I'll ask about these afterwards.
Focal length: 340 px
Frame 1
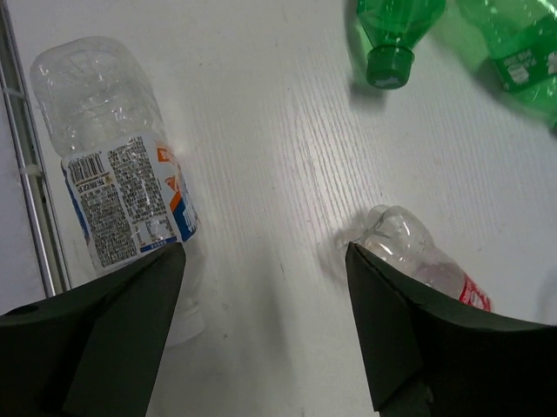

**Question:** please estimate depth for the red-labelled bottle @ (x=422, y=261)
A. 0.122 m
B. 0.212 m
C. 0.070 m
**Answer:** B

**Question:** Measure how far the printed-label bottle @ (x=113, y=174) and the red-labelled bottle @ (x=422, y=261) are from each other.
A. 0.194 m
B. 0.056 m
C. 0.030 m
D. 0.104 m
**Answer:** A

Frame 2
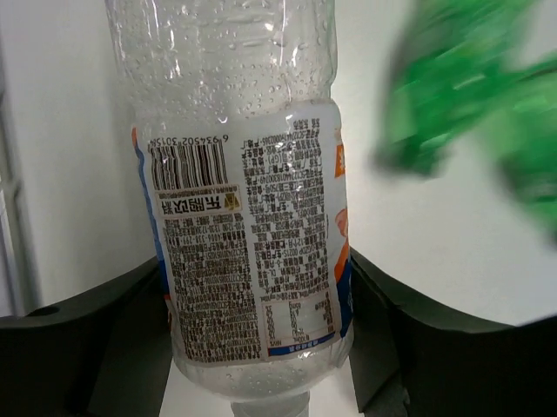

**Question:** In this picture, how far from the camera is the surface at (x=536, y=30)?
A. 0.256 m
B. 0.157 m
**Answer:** A

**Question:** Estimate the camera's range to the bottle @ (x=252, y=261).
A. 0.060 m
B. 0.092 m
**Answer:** B

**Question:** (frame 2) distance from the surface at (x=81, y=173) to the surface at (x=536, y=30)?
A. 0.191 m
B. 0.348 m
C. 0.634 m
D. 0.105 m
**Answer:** B

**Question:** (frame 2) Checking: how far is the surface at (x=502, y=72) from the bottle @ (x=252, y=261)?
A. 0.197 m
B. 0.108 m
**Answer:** A

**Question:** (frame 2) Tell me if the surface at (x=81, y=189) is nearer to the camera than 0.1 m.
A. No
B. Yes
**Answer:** A

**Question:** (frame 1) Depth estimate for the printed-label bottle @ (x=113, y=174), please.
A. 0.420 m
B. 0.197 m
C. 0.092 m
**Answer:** B

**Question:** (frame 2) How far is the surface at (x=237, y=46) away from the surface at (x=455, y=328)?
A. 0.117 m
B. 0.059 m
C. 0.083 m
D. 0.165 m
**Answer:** C

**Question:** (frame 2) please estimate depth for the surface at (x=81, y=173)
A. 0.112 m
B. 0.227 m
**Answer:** B

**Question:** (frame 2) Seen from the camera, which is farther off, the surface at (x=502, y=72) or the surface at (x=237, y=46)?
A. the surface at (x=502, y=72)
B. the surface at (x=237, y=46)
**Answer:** A

